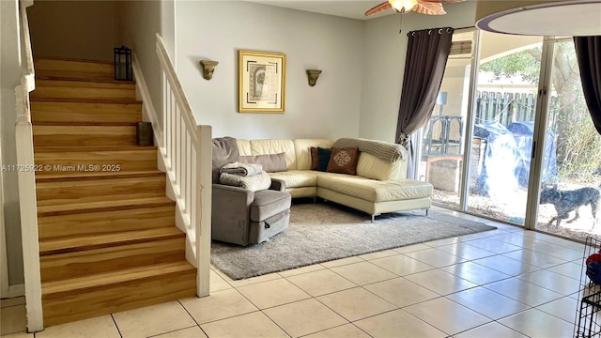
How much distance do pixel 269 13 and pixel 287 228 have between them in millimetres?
3270

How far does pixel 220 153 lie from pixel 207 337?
2695 millimetres

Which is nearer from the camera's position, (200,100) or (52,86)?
(52,86)

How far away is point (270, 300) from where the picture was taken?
3.07 m

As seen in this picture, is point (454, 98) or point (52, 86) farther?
point (454, 98)

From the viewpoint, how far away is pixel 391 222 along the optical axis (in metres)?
5.27

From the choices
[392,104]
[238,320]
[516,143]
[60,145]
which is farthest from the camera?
[392,104]

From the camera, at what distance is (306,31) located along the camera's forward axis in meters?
6.67

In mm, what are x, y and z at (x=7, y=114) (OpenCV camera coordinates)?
(-1904, -358, 2887)

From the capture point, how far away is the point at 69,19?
5.41 metres

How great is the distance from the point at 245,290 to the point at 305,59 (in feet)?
14.4

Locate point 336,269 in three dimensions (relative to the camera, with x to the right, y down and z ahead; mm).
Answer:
(301, 841, 3697)

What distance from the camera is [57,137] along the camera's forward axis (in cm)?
357

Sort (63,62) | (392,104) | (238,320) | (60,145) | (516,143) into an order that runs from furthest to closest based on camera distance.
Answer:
(392,104)
(516,143)
(63,62)
(60,145)
(238,320)

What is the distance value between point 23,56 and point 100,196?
1076 mm

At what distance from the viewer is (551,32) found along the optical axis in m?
1.21

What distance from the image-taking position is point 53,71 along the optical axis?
14.1 ft

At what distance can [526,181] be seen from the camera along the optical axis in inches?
207

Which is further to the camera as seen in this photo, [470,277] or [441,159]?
[441,159]

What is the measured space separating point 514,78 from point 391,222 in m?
2.31

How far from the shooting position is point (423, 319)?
287 cm

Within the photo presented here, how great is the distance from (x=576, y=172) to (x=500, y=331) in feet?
9.36

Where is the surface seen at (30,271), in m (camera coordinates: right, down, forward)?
(-1.52, 0.58, 2.49)
